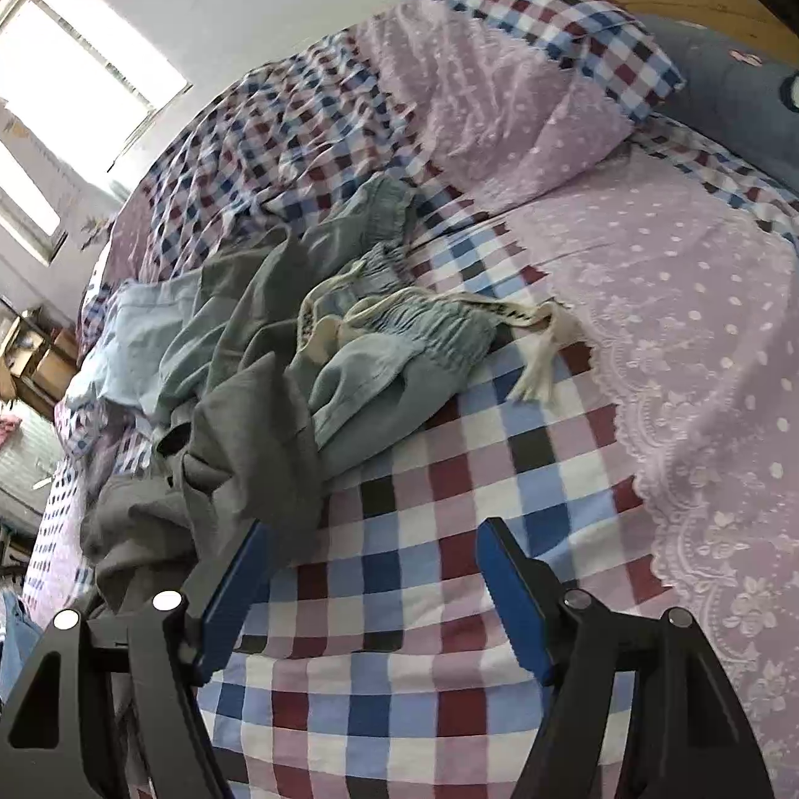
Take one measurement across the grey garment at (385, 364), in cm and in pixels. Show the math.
True size ≈ 13.4 cm
Edges: (309, 407), (482, 310)
Apparent size = √((482 − 309)² + (407 − 310)²) = 198 px
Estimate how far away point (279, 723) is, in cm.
16.4
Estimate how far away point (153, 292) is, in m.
0.593
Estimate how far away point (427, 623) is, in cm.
18.1
